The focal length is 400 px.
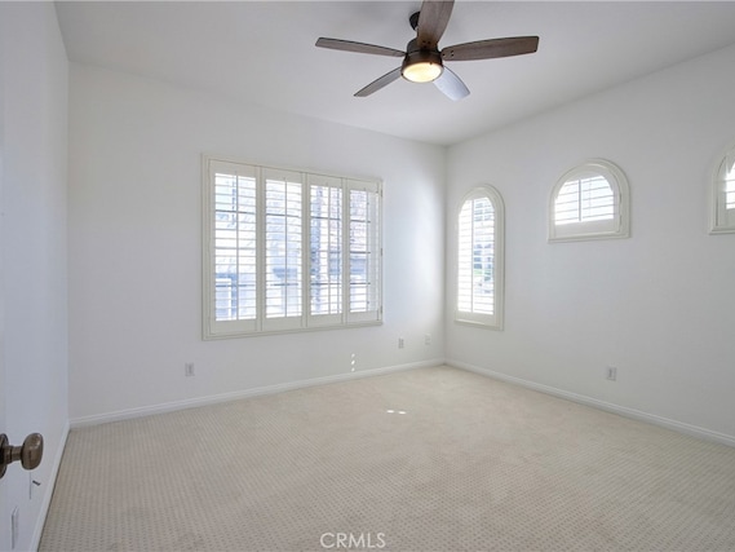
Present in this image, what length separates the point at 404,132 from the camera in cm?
464

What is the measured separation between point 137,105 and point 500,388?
4.32m

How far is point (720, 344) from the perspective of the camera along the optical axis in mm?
2892

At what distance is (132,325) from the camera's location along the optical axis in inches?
131

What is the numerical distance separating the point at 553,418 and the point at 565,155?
2.47 metres

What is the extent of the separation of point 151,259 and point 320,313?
66.5 inches

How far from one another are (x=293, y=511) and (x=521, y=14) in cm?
322

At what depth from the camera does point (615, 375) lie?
349 cm

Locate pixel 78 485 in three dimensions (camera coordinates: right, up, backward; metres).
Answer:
(-1.68, -1.21, -2.31)

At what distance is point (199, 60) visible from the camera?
306 cm

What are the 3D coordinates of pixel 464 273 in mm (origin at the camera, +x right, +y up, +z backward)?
(1216, 33, -4947)

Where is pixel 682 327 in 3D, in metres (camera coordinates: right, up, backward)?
(2.47, -0.41, -3.08)

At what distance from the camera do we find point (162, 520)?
200 cm

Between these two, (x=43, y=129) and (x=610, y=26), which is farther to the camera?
(x=610, y=26)

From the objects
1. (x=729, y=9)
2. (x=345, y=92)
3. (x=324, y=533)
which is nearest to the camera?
(x=324, y=533)

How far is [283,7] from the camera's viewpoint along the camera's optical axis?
2.45m

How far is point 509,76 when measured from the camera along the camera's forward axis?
327 centimetres

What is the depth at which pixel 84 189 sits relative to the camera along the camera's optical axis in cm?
314

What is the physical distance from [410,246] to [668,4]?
10.2 feet

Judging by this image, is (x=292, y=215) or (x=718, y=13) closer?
(x=718, y=13)

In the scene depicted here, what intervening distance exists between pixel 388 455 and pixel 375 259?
7.91 feet

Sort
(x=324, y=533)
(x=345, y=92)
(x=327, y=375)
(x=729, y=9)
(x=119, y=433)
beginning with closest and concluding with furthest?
(x=324, y=533), (x=729, y=9), (x=119, y=433), (x=345, y=92), (x=327, y=375)

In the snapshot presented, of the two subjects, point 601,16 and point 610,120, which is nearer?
point 601,16
